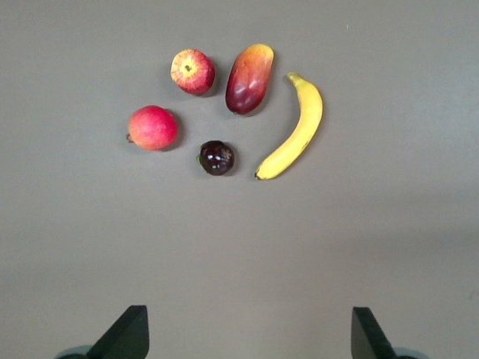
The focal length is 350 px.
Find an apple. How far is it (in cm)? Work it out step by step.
Pixel: (192, 67)
Edges: (176, 54), (209, 88)
Apparent size = √((209 − 176)² + (88 − 54)²) = 47 px
Actual size ≈ 7.3 cm
Distance = focal length × actual size / apparent size = 350 × 7.3 / 47 = 54.4 cm
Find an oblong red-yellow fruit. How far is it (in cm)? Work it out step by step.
Pixel: (247, 83)
Edges: (241, 113), (256, 43)
Apparent size = √((256 − 241)² + (113 − 43)²) = 72 px
Actual size ≈ 11.5 cm
Distance = focal length × actual size / apparent size = 350 × 11.5 / 72 = 55.9 cm
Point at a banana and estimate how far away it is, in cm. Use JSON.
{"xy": [284, 154], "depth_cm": 58.6}
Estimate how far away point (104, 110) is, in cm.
63.0
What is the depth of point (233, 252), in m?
0.644
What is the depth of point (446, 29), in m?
0.582
